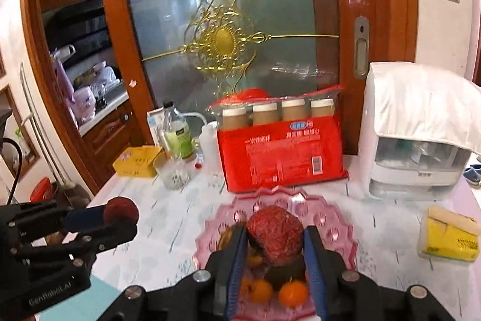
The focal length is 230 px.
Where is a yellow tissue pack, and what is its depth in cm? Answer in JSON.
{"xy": [449, 234], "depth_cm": 33.7}
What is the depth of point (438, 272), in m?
0.340
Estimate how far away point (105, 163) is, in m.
1.292
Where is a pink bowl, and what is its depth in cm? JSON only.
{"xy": [334, 233], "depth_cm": 39.9}
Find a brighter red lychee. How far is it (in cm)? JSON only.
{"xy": [275, 235], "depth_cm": 11.2}
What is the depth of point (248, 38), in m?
0.522
